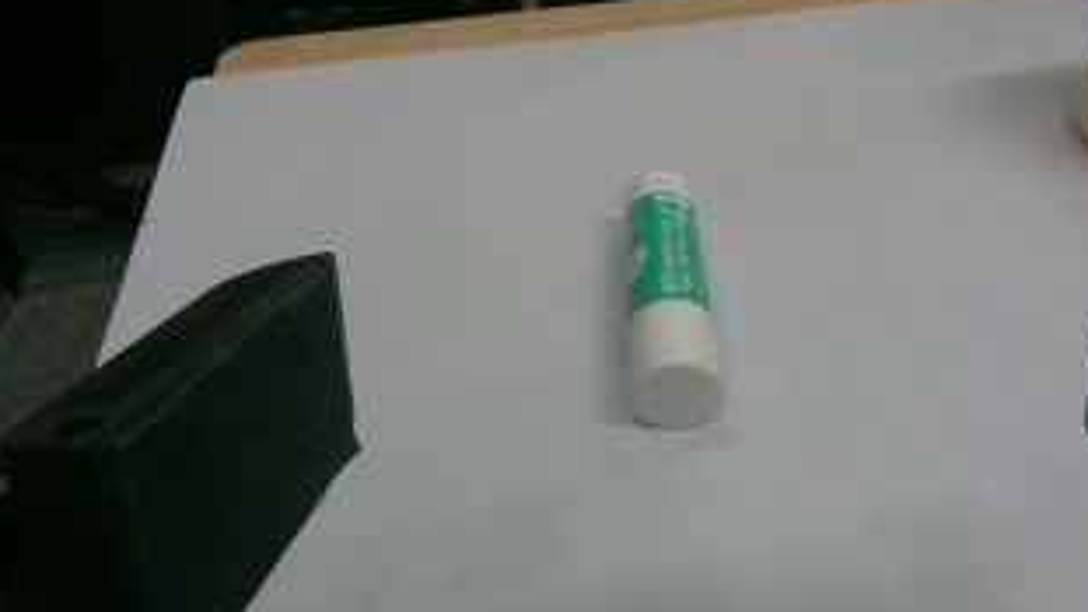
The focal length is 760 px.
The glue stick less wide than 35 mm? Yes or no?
yes

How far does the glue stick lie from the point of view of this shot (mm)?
202 mm

